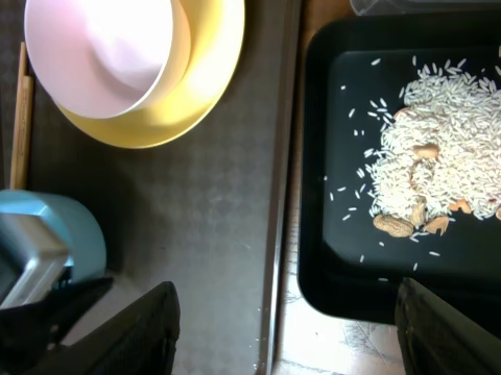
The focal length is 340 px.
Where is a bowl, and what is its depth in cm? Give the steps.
Position in the image: (109, 46)
Edge pixels: (29, 59), (188, 59)
Size in the image = 188 − 29 = 159 px
Actual size ≈ 11.7 cm
Depth = focal length × actual size / size in the image = 340 × 11.7 / 159 = 25.0 cm
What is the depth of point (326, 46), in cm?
21.7
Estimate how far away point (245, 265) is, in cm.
27.4
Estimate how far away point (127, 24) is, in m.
0.27
